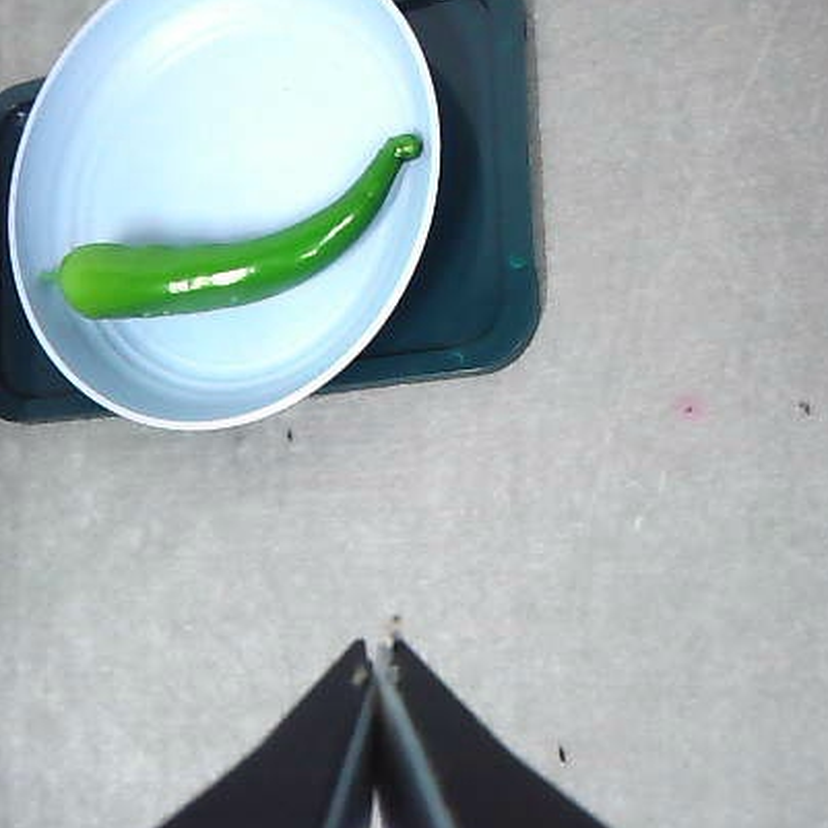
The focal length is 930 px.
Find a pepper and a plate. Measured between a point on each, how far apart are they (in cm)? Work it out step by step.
Pepper: pixel (236, 267), depth: about 36.7 cm
Plate: pixel (217, 98), depth: about 40.3 cm
Difference across the image: about 8.2 cm
Depth difference = 40.3 - 36.7 = 3.6 cm
Straight-line distance = sqrt(difference across the image^2 + depth difference^2) = sqrt(8.2^2 + 3.6^2) = 9.0 cm
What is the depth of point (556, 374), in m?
0.35
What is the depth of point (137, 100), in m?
0.41
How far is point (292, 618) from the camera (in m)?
0.39
